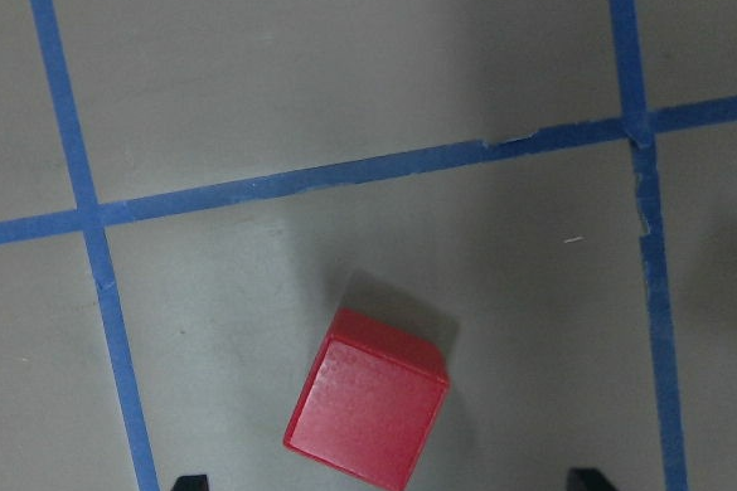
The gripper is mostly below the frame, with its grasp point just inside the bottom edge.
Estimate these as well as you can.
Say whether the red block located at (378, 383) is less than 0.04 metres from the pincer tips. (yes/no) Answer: No.
